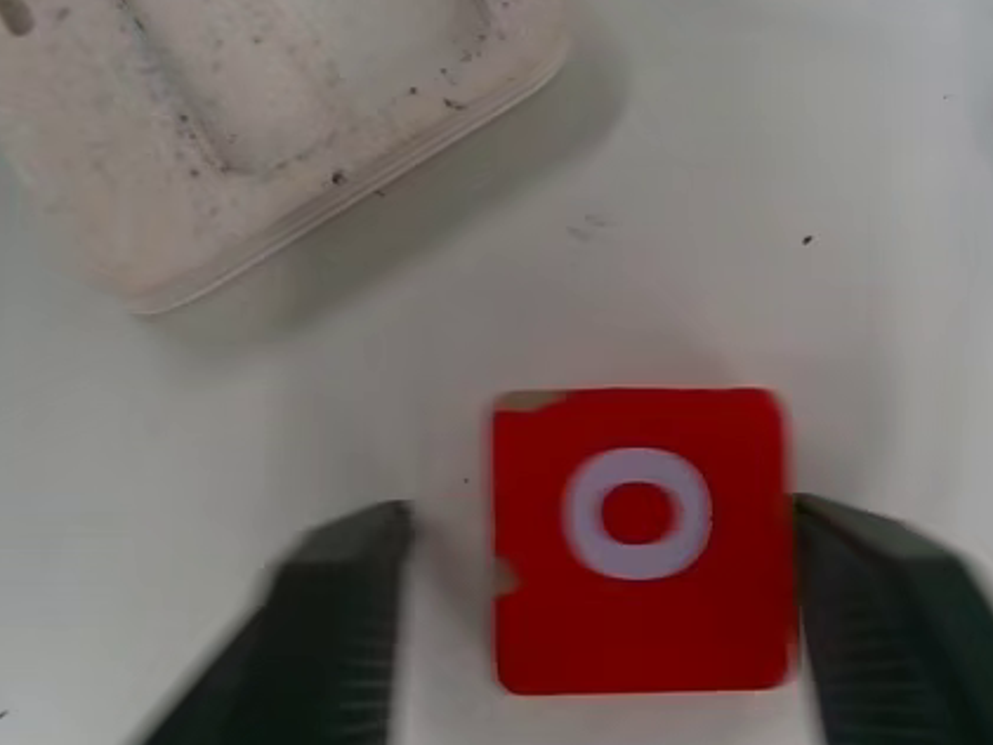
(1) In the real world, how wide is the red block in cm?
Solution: About 3.2 centimetres
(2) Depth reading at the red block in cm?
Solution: About 10.1 centimetres
